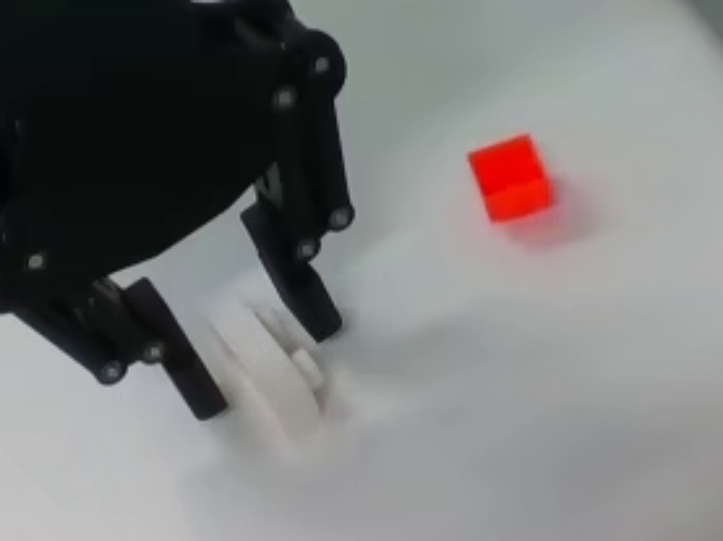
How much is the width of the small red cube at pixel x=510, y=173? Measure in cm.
Looks like 1.6 centimetres.
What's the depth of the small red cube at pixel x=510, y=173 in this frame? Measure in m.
Looks like 0.369 metres.
